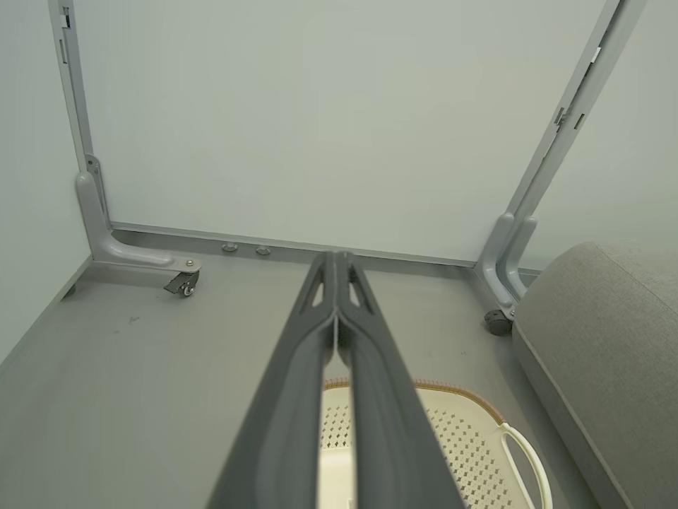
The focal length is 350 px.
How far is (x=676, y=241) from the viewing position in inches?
37.81

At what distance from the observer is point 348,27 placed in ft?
1.951

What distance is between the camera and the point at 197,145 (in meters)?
0.681

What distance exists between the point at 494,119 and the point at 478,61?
0.409ft

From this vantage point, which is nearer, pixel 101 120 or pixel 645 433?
pixel 645 433

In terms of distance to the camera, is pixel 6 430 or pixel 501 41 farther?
pixel 501 41

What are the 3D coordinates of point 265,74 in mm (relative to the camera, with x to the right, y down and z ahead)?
(-136, -332, 622)

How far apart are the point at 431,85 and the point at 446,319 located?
1.707 ft

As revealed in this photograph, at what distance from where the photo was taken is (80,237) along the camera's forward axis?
60.3 centimetres

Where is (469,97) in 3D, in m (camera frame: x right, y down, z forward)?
(0.261, -0.313, 0.690)

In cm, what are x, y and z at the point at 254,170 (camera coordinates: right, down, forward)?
(-17.9, -17.9, 72.6)

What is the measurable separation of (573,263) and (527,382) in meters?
0.278

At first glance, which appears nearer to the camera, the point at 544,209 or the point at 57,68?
the point at 57,68

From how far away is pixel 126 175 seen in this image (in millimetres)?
700

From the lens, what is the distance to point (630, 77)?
69.5 centimetres

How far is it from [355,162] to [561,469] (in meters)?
0.670

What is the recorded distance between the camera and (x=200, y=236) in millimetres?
805

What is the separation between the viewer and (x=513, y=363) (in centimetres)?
76.8

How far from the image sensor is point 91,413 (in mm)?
503

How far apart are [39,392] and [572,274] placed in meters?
0.887

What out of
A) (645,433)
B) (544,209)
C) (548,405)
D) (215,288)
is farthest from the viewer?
(544,209)

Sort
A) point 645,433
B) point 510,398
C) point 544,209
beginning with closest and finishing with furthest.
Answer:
1. point 645,433
2. point 510,398
3. point 544,209

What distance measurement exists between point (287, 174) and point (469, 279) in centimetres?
59.8
